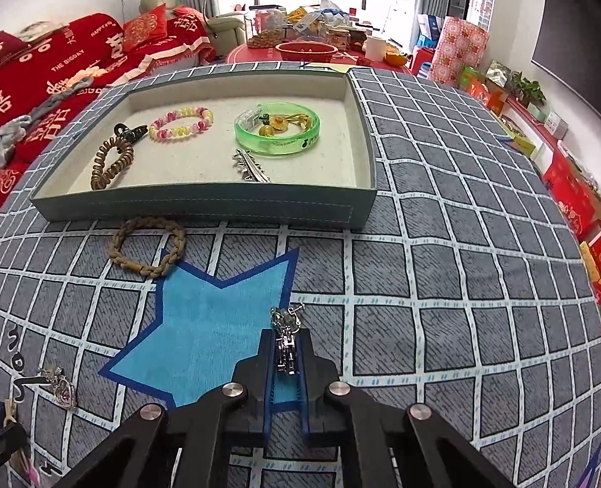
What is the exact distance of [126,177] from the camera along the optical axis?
0.195 meters

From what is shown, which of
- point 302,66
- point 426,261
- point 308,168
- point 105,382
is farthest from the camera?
point 302,66

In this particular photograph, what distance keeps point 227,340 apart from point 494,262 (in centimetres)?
18.7

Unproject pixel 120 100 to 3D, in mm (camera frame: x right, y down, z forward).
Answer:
(-230, -199, 255)

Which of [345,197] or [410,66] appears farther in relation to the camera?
[410,66]

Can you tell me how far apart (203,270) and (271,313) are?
0.049 metres

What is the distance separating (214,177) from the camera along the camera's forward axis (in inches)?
7.48

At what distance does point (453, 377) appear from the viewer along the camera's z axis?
113 millimetres

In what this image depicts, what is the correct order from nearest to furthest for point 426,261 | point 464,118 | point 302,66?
1. point 426,261
2. point 464,118
3. point 302,66

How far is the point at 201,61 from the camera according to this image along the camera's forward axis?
1.763m

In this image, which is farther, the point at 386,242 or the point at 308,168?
the point at 308,168

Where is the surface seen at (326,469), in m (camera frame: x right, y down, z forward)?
(0.014, 0.101, 0.088)

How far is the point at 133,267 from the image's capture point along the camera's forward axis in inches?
5.57

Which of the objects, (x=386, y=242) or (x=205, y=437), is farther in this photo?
(x=386, y=242)

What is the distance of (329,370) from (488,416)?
0.110 m

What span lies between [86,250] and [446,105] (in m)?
0.467

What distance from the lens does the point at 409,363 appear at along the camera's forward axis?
0.391 feet

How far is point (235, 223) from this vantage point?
167 millimetres

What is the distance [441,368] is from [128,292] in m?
0.186

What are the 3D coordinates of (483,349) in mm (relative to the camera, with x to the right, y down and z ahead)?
(110, 58, 121)

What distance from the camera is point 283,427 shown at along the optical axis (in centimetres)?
10.0

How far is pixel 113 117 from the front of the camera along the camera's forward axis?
0.249m

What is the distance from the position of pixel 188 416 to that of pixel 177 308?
0.081 meters
